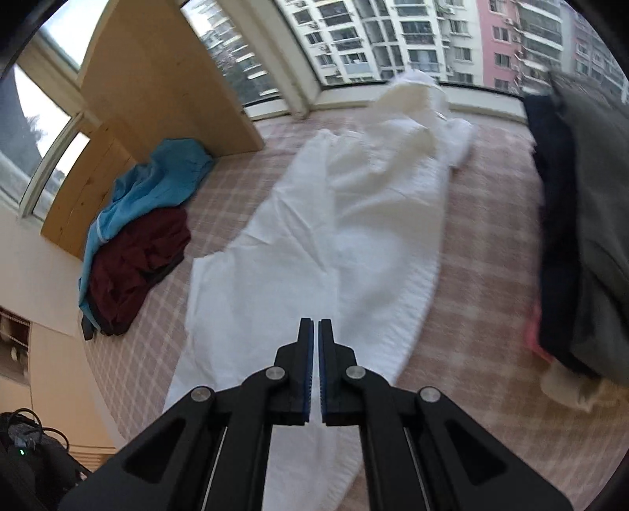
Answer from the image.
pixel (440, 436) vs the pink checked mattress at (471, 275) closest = pixel (440, 436)
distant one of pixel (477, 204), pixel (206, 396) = pixel (477, 204)
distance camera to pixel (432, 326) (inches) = 7.3
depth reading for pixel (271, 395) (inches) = 2.7
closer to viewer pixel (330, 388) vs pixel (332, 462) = pixel (330, 388)
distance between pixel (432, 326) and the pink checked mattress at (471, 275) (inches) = 2.3
